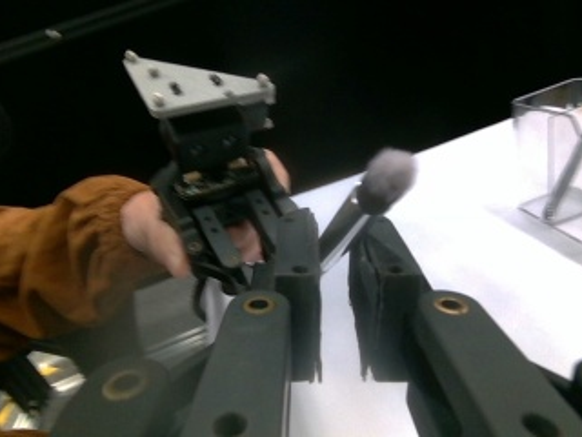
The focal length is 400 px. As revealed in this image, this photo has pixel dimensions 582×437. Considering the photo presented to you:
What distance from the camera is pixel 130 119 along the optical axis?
0.939 m

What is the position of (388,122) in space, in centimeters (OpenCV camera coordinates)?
(22.4, -22.0, 90.4)

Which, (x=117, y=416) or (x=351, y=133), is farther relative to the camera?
(x=351, y=133)

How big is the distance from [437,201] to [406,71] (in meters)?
0.553

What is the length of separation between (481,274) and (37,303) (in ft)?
1.156

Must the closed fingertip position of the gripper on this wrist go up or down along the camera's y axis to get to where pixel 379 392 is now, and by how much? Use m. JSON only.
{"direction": "down", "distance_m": 0.100}

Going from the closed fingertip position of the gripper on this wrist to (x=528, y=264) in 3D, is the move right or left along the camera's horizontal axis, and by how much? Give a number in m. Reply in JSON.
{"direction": "right", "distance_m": 0.169}

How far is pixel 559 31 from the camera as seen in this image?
0.865 meters

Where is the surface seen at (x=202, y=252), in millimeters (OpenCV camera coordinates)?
(-44, 17, 199)

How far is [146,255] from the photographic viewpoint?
11.68 inches

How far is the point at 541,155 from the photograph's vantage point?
30.1cm

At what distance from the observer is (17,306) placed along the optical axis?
327mm

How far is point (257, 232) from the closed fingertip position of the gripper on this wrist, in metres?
0.116

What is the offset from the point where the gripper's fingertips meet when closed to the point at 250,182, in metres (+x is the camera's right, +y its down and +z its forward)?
(-0.034, -0.027, 0.119)

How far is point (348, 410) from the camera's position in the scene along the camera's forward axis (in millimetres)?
236

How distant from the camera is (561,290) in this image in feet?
0.865

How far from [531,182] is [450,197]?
93mm

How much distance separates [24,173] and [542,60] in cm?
126.4

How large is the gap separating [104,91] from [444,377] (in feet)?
3.331

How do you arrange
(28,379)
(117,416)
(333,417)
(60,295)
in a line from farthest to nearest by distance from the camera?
(28,379)
(60,295)
(333,417)
(117,416)

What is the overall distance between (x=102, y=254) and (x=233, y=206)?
13.1 cm

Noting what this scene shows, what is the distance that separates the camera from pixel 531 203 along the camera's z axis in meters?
0.334

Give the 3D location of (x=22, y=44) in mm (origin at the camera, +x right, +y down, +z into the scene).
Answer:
(-580, -376, 854)

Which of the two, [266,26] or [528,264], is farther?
[266,26]

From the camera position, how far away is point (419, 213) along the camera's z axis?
40.1 centimetres

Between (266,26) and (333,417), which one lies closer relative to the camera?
(333,417)

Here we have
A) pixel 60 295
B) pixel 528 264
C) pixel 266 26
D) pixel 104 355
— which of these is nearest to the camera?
pixel 528 264
